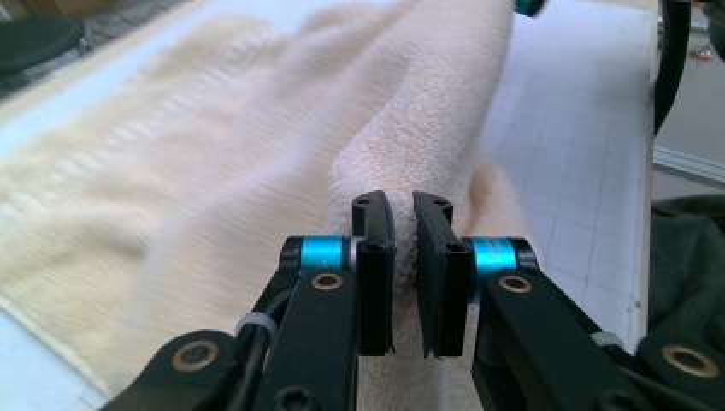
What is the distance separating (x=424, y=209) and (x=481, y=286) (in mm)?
29

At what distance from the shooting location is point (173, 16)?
46.2 cm

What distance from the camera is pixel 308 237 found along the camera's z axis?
0.292 feet

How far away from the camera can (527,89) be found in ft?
1.092

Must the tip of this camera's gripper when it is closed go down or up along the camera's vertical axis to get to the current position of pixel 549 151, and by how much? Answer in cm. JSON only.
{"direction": "up", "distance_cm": 4.9}

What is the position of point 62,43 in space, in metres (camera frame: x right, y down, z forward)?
(-0.714, -0.385, 0.875)

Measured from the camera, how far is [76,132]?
315 millimetres

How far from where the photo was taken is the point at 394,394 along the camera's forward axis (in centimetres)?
10.2

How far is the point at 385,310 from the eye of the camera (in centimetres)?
8.3

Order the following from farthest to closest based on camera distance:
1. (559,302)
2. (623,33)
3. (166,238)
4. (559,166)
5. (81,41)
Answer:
(81,41) → (623,33) → (559,166) → (166,238) → (559,302)

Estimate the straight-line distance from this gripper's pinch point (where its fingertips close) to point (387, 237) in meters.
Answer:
0.028

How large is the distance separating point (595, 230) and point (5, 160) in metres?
0.442

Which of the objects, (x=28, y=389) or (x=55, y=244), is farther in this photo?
(x=55, y=244)

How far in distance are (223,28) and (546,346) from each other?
48.1cm

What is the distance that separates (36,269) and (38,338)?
0.164 feet

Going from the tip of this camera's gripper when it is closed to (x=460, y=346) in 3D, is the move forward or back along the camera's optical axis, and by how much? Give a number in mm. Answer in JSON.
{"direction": "back", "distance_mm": 30}

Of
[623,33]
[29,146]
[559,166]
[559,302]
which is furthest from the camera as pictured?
[623,33]

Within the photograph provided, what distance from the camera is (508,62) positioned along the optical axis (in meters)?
0.362

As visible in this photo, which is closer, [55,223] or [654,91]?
[55,223]

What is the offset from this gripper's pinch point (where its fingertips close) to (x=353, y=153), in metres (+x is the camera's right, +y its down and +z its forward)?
(-0.013, -0.028, 0.036)

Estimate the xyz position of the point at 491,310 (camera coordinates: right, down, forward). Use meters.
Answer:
(0.024, 0.019, 0.068)

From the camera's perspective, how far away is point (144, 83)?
36.1cm

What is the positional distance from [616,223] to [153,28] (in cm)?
51.6

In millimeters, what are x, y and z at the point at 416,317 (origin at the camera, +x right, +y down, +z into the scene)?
(16, 33, 111)

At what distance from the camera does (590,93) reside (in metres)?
0.326

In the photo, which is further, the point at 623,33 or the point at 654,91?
the point at 623,33
